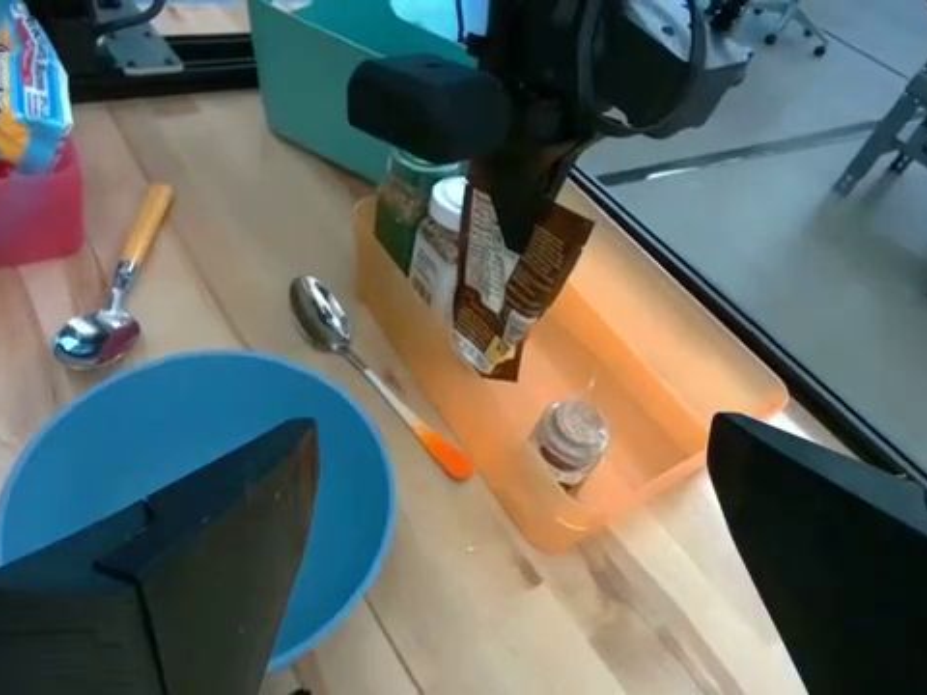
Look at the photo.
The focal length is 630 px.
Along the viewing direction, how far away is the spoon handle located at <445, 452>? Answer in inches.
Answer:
14.8 inches, roughly.
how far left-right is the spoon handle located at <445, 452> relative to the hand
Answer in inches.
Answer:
1.0 inches to the left.
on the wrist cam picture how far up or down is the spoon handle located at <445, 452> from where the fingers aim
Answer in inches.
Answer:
Estimate: 5.4 inches down.
